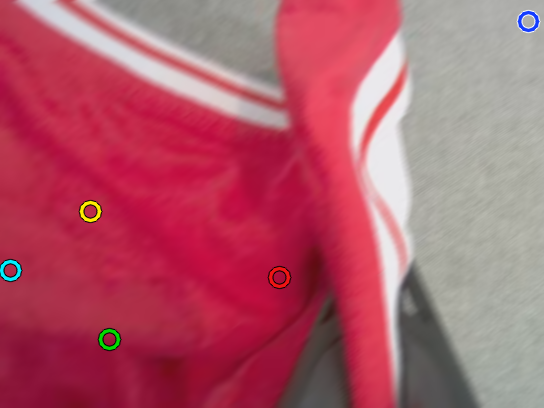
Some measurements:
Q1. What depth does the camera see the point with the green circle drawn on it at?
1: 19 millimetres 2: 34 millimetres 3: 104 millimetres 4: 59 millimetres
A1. 3

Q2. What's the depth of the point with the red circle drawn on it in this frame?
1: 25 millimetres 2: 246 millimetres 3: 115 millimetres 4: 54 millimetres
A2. 3

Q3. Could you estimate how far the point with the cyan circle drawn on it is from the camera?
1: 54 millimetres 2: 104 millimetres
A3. 2

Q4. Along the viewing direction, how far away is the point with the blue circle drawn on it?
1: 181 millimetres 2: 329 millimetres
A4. 1

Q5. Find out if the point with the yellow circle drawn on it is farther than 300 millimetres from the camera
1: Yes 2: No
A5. 2

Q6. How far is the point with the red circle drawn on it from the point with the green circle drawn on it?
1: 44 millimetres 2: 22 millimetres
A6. 1

